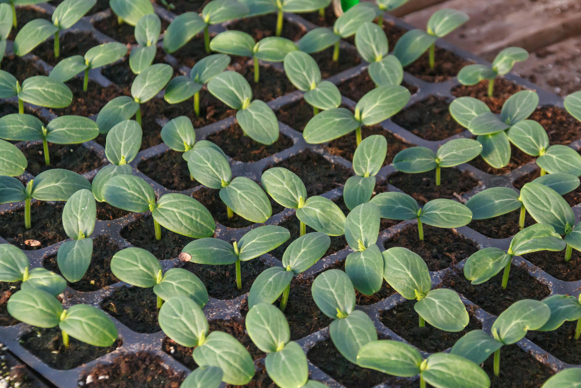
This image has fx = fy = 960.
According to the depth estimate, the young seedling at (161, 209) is 590 millimeters from the camera.
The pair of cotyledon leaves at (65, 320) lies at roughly 528 millimeters from the camera.
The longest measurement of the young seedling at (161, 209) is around 73 millimeters.
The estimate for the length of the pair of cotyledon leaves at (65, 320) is 62 millimeters.
